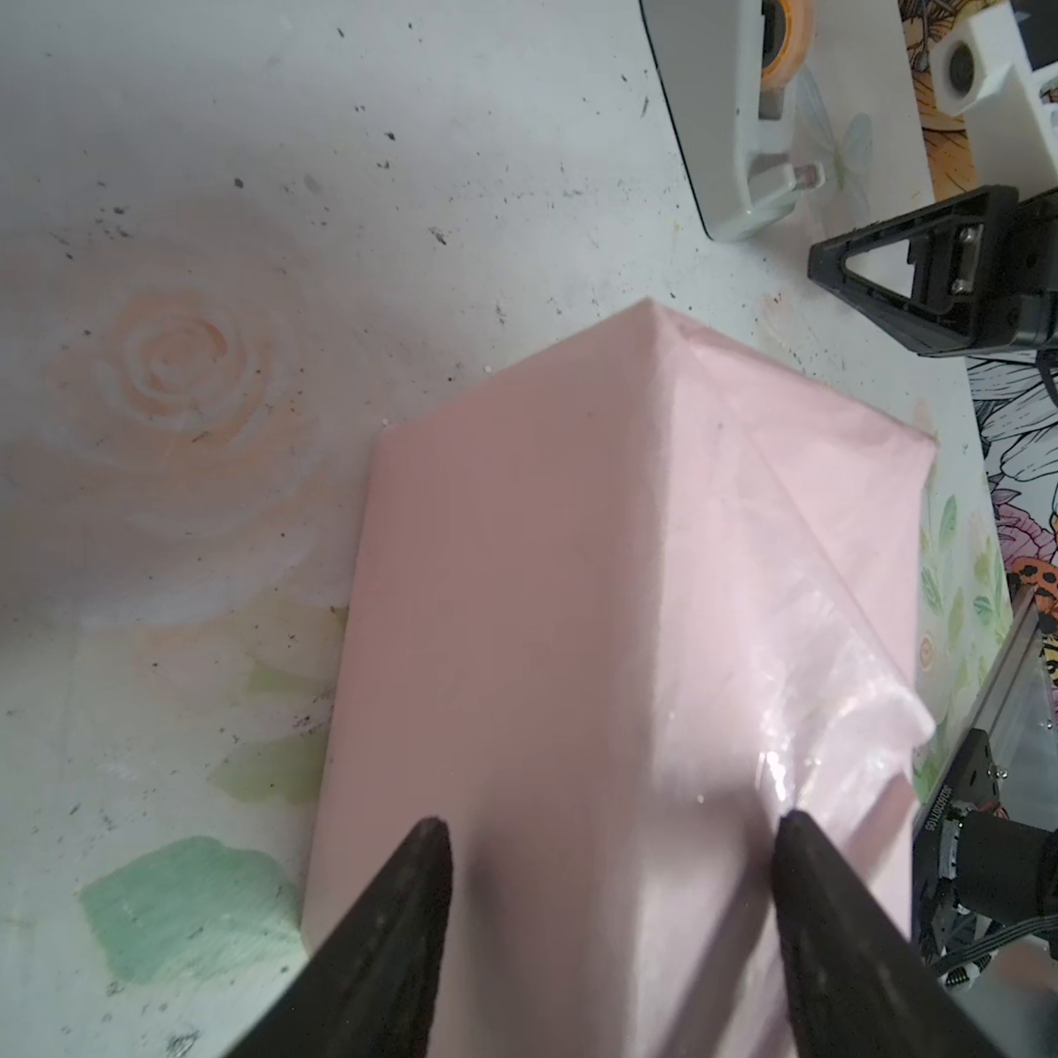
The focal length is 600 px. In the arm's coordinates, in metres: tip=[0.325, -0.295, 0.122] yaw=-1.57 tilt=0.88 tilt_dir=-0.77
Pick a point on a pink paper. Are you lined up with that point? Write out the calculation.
Pink paper: at (627, 667)
Where the gripper would land, going straight down: (609, 858)
Offset right in the picture ≈ -0.007 m, ignoring height (the point only appears right of the landing spot because of the viewpoint)
Offset up in the picture ≈ 0.029 m
Picture right, in the arm's axes = (cos(yaw), sin(yaw)) = (cos(-1.57), sin(-1.57)) = (0.001, -1.000)
Picture up, in the arm's axes = (-sin(yaw), cos(yaw)) = (1.000, 0.001)
Move = offset right × picture right + offset up × picture up = -0.007 × (0.001, -1.000) + 0.029 × (1.000, 0.001) = (0.029, 0.007) m
New position = tip + move = (0.325, -0.295) + (0.029, 0.007) = (0.354, -0.288) m
Distance to move = √(0.029² + 0.007²) = 0.030 m
Lined up (within 0.02 m)? 0.030 ≥ 0.02, so no
